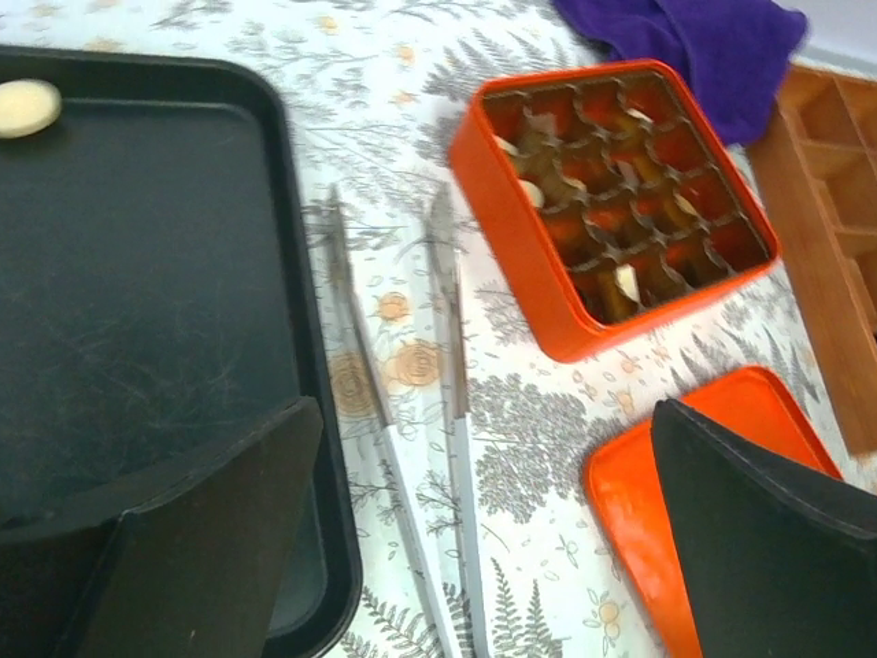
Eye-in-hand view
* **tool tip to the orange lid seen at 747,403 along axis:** 15.5 centimeters.
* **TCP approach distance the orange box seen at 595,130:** 29.4 centimeters.
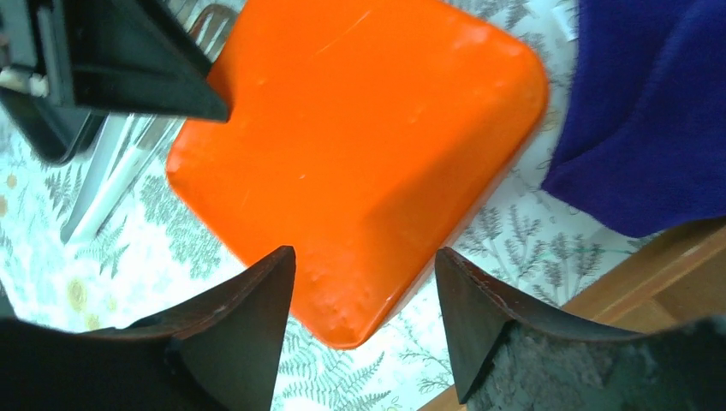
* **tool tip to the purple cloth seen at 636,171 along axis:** 4.8 centimeters.
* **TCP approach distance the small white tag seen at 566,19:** 14.3 centimeters.
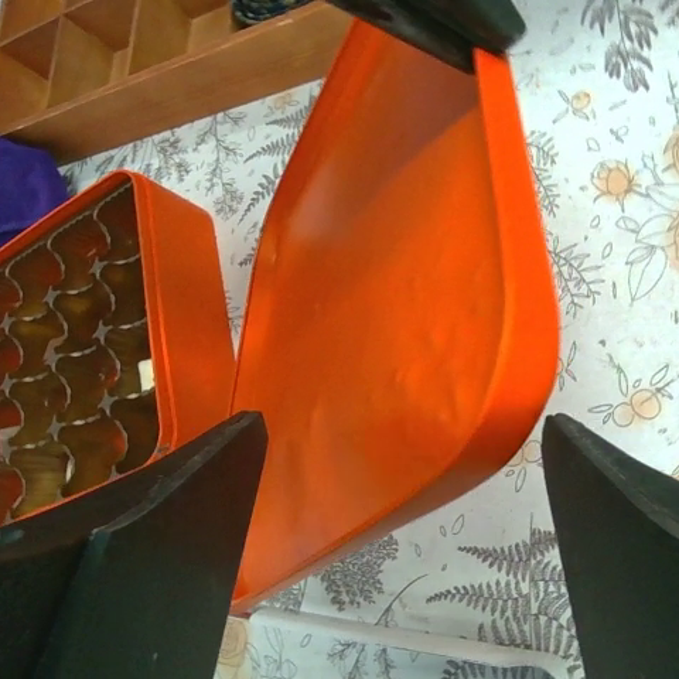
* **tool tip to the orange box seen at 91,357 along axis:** 14.1 centimeters.
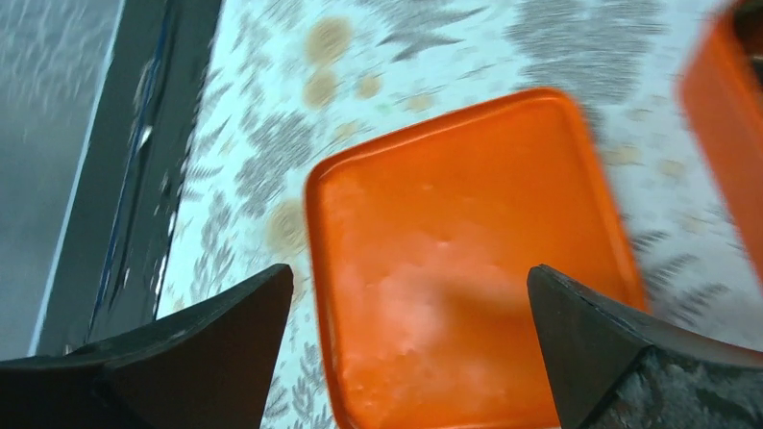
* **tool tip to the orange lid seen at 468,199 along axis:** 9.6 centimeters.
